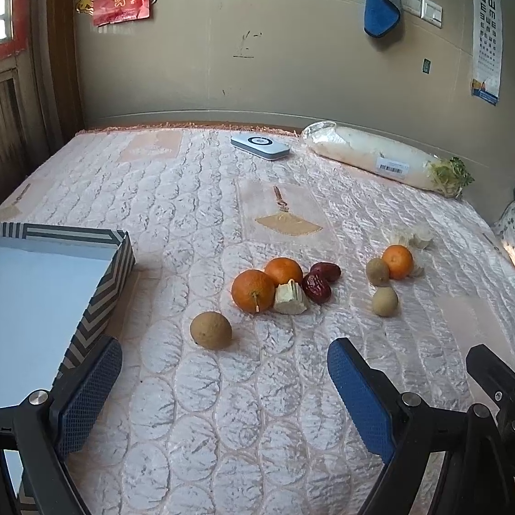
To place the pale cut chunk at the brown round fruit seen at (x=210, y=330), the robot would have to move it horizontally to the left in the image.
In this shot, the vertical image direction of the pale cut chunk with respect to the quilted pink bed cover seen at (x=228, y=427) is up.
Vertical direction in the photo, the quilted pink bed cover seen at (x=228, y=427) to the brown round fruit seen at (x=210, y=330): up.
